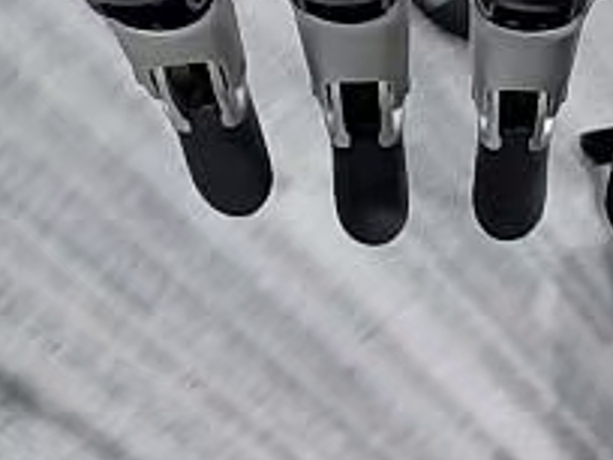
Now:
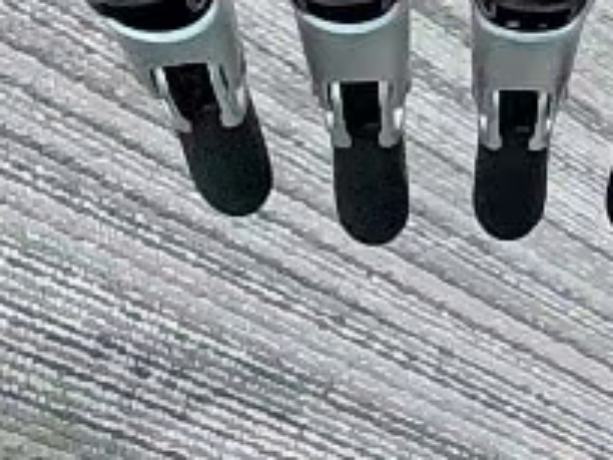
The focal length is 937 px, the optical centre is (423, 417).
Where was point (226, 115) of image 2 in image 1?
on the gripper
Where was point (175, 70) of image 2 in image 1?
on the gripper
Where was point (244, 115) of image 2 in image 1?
on the gripper
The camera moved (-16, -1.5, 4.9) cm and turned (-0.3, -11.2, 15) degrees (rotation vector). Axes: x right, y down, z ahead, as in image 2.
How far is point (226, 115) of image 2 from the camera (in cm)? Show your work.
Same point in image 1: it moves with the camera, so can't triangulate
Depth ~ 15.6 cm
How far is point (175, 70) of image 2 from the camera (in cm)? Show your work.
Same point in image 1: it moves with the camera, so can't triangulate
Depth ~ 14.0 cm
